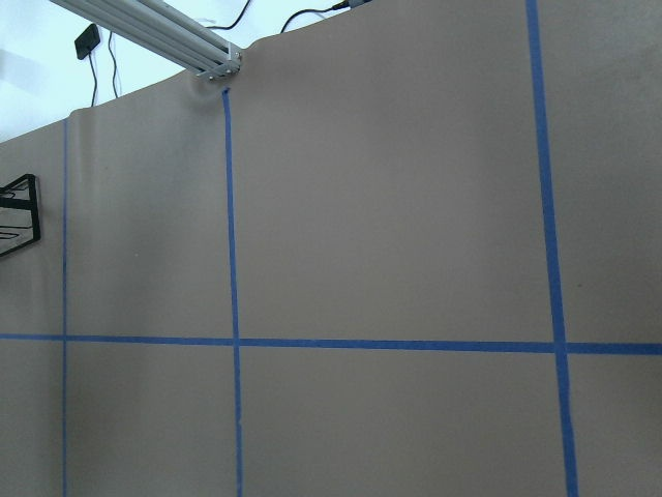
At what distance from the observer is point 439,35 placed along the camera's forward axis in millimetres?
518

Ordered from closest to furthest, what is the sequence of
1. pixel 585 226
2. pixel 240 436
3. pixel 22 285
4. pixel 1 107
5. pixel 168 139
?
1. pixel 585 226
2. pixel 240 436
3. pixel 168 139
4. pixel 22 285
5. pixel 1 107

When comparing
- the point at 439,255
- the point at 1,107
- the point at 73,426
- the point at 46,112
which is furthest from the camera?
the point at 1,107

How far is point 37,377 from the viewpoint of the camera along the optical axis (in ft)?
2.881

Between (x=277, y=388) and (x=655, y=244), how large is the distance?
433 millimetres

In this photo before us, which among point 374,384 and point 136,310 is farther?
point 136,310

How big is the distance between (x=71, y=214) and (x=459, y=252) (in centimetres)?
69.5

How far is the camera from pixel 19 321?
36.31 inches

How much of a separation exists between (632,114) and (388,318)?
303mm

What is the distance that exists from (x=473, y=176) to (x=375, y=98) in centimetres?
15.0

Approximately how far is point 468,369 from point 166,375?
0.446 metres

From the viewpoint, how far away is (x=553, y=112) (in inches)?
17.92

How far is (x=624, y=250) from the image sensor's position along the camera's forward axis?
16.49 inches

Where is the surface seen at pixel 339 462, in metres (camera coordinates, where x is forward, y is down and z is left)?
(0.548, 0.248, -0.010)

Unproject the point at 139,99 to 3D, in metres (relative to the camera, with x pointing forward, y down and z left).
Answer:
(0.771, -0.237, 0.311)

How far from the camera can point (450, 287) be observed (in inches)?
19.51

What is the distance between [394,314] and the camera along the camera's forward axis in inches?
20.67

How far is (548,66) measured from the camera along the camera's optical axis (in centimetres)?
46.0

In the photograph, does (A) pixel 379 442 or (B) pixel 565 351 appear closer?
(B) pixel 565 351

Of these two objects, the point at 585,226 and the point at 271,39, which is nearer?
the point at 585,226

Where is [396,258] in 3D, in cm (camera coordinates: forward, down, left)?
(52.8, 1.3, -7.2)

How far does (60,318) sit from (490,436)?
747mm

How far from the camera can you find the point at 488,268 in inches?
18.79
